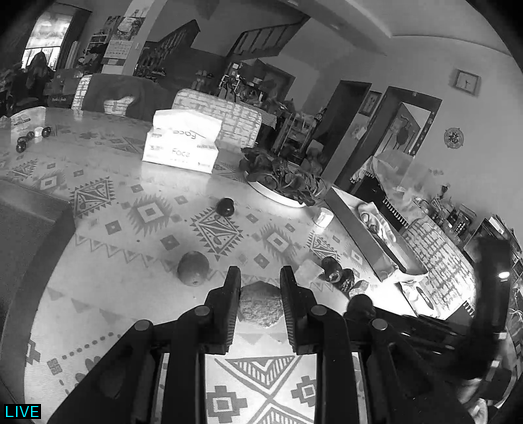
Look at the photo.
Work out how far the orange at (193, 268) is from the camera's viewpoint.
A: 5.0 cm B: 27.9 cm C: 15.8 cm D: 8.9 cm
C: 15.8 cm
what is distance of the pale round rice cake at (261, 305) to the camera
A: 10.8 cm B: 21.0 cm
A: 10.8 cm
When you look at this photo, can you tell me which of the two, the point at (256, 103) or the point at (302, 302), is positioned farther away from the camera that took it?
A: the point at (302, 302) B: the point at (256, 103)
B: the point at (256, 103)
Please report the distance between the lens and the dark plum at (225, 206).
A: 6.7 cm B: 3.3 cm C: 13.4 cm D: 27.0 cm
D: 27.0 cm
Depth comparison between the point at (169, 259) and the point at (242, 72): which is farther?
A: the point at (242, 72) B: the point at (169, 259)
A: the point at (242, 72)
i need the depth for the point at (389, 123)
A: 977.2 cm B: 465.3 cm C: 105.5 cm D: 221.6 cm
D: 221.6 cm
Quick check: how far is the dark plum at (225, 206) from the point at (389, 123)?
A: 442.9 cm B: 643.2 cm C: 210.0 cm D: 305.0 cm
D: 305.0 cm
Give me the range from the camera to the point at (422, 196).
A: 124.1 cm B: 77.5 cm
A: 124.1 cm
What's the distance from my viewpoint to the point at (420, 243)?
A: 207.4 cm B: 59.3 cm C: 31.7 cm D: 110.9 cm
B: 59.3 cm
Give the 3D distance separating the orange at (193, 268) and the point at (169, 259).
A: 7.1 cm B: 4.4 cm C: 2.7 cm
B: 4.4 cm
